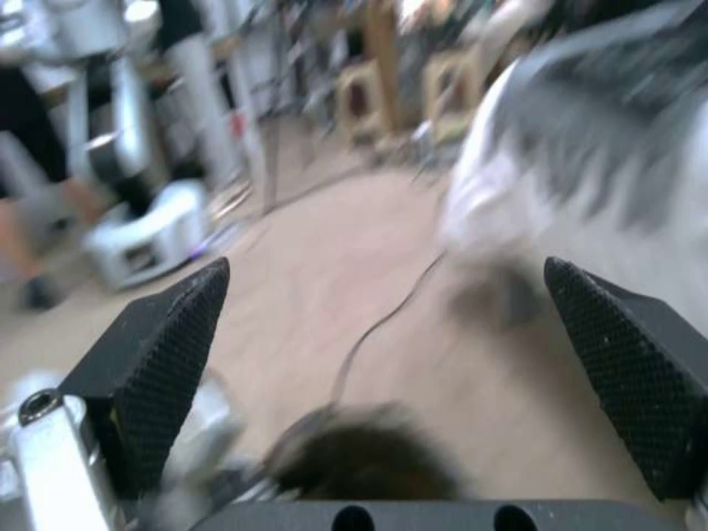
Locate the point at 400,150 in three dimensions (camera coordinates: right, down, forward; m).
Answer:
(0.291, -0.559, 2.332)

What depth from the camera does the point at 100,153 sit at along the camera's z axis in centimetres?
142.9

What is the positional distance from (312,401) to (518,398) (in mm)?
492

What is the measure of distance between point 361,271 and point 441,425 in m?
0.633

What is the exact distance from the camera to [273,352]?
1104mm

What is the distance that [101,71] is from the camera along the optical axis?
4.997 feet

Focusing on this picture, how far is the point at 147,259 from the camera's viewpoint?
1684mm

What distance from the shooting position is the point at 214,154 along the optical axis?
206.7 cm

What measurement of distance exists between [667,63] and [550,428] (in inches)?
20.87

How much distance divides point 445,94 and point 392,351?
1.467 m

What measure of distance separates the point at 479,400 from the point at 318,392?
40.1 cm

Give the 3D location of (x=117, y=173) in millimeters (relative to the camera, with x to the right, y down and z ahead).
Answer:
(-983, -283, 1476)

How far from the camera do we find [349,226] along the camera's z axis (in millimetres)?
1650

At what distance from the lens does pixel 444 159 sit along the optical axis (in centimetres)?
203.8

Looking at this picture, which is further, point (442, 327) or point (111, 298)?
point (111, 298)

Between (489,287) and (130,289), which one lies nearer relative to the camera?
(489,287)

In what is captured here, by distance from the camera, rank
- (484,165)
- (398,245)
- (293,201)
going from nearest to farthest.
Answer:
(484,165) → (398,245) → (293,201)

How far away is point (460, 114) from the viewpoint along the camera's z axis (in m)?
2.113

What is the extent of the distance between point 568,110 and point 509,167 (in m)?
0.160

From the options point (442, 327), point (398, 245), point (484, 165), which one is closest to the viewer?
point (484, 165)

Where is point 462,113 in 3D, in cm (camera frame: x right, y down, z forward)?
(62.9, -67.1, 211.5)

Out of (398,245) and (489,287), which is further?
(398,245)

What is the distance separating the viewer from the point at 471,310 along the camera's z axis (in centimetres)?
105.5
